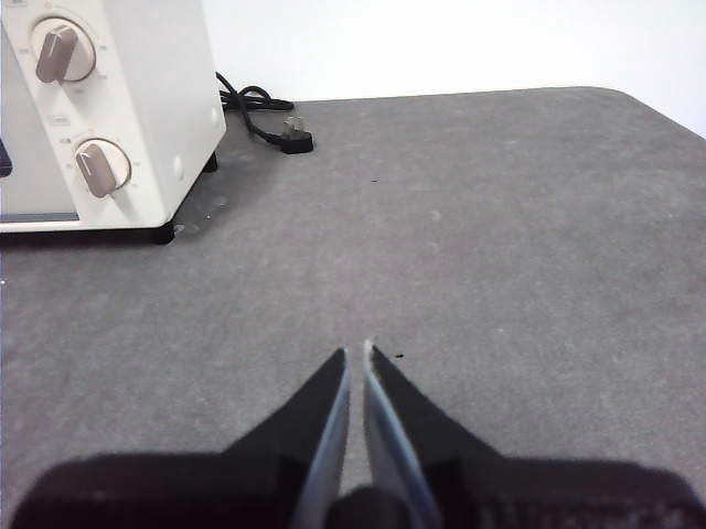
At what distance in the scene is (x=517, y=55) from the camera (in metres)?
0.708

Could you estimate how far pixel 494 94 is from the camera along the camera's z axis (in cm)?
72.2

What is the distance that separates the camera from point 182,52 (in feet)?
1.356

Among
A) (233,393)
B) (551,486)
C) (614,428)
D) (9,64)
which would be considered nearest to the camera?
(551,486)

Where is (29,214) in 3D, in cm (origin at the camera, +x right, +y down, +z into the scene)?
(-24.5, -3.6, 36.8)

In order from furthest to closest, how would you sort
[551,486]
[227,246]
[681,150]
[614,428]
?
1. [681,150]
2. [227,246]
3. [614,428]
4. [551,486]

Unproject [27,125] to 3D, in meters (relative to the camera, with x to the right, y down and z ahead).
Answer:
(-0.220, -0.091, 0.327)

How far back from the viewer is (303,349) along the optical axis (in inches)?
11.82

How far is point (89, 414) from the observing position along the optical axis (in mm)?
264

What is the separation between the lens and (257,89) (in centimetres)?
70.5

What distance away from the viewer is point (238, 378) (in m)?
0.283

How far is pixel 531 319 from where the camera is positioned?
12.50 inches

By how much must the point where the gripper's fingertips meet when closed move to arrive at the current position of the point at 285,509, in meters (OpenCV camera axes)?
(-0.009, 0.002, -0.077)

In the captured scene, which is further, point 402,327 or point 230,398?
point 402,327

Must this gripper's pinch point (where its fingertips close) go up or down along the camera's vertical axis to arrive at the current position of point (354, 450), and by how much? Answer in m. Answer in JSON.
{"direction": "down", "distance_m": 0.065}

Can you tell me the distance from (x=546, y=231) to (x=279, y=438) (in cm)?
36.5

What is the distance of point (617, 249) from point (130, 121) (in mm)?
359

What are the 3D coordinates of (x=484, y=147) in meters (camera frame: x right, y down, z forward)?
(0.138, -0.131, 0.560)

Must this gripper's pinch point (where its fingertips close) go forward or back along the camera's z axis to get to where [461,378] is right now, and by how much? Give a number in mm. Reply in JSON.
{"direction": "forward", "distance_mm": 145}

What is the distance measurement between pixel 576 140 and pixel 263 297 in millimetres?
415

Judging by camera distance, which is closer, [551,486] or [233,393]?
[551,486]

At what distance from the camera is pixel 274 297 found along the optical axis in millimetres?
343

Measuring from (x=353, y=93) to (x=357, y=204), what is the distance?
13.19 inches

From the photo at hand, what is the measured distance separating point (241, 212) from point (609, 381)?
31.8 cm

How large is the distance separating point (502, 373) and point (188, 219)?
0.295 meters

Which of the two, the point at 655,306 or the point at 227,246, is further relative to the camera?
the point at 227,246

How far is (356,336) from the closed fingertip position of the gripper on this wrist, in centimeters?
17.6
